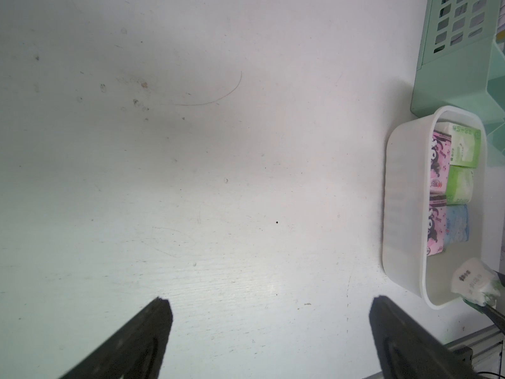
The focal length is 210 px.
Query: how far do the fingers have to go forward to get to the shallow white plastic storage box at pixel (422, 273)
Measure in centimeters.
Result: 12.3 centimetres
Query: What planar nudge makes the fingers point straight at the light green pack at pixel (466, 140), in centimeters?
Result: 27.3 centimetres right, then 0.9 centimetres up
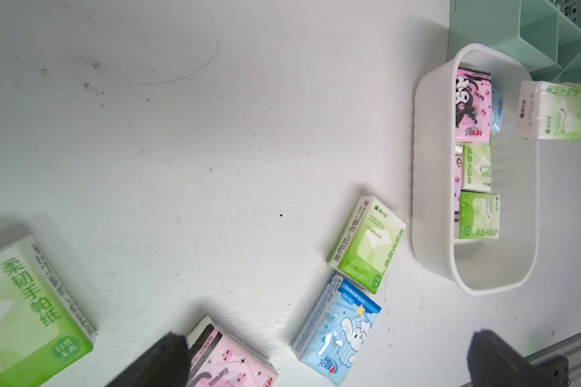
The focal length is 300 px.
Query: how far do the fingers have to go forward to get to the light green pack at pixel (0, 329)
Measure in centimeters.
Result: 4.5 centimetres
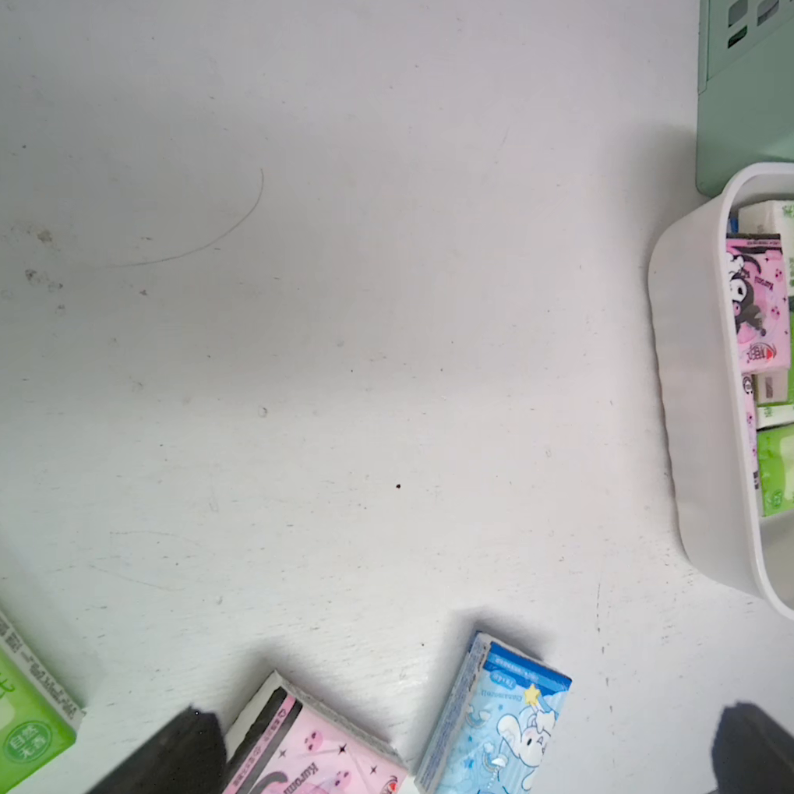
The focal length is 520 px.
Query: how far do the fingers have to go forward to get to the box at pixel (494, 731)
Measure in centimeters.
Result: 10.1 centimetres
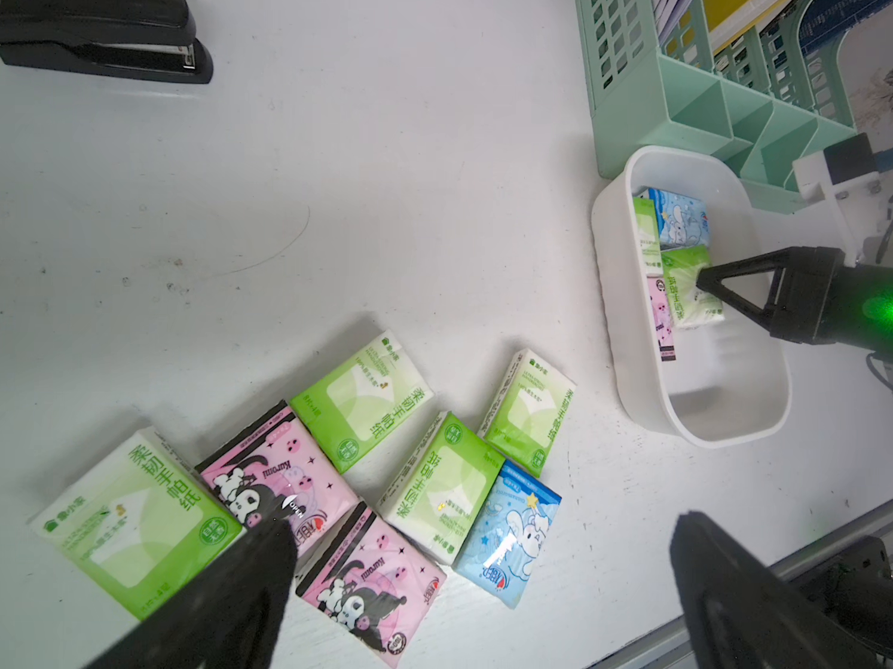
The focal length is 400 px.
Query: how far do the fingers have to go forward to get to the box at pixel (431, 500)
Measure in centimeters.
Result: 11.4 centimetres
